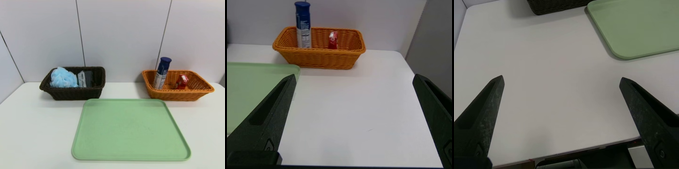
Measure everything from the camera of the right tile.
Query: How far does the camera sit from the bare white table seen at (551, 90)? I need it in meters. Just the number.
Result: 0.337
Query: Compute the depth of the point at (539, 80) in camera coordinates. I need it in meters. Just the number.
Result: 0.355
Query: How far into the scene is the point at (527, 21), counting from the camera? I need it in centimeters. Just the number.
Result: 49.6
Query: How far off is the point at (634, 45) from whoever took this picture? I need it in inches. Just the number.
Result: 15.9
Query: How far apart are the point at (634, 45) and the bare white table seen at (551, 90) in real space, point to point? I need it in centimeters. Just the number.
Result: 23.9
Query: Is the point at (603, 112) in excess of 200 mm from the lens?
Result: yes
